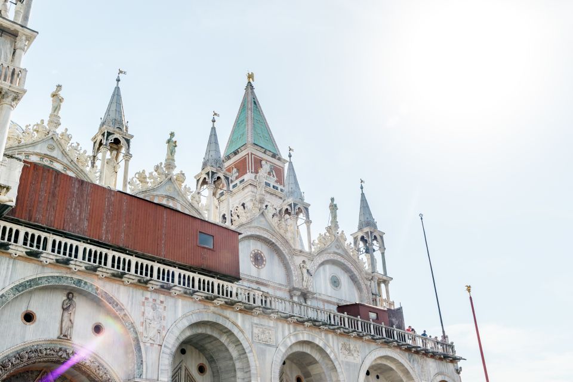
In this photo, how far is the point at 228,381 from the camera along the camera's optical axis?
29234 mm

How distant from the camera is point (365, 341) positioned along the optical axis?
36406mm

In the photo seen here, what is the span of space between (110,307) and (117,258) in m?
2.38

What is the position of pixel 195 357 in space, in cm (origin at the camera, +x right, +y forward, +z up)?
(-484, 2977, -885)

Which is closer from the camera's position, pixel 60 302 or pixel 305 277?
pixel 60 302

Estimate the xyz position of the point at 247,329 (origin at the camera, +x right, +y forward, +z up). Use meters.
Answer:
(-2.08, 29.72, -7.37)

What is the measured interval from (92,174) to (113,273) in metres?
8.38

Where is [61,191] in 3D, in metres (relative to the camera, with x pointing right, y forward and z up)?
(-10.59, 26.28, -0.04)

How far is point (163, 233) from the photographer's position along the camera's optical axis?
29609 millimetres

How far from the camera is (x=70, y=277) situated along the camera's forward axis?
77.7 ft

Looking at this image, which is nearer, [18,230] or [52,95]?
[18,230]

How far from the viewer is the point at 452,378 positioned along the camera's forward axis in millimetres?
41688

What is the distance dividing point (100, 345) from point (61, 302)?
2.52m

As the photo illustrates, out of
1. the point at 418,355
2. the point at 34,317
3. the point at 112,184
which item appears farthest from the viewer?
the point at 418,355

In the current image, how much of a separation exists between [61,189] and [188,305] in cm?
821

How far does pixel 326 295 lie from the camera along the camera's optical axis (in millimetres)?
42781

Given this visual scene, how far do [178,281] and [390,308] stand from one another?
22502 millimetres

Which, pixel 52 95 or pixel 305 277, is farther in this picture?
pixel 305 277

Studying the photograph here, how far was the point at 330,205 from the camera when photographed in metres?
48.0

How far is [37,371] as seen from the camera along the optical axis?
23094mm

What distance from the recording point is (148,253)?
28.4m

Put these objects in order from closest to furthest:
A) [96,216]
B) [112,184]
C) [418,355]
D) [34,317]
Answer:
1. [34,317]
2. [96,216]
3. [112,184]
4. [418,355]

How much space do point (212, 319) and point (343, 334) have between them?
1028cm
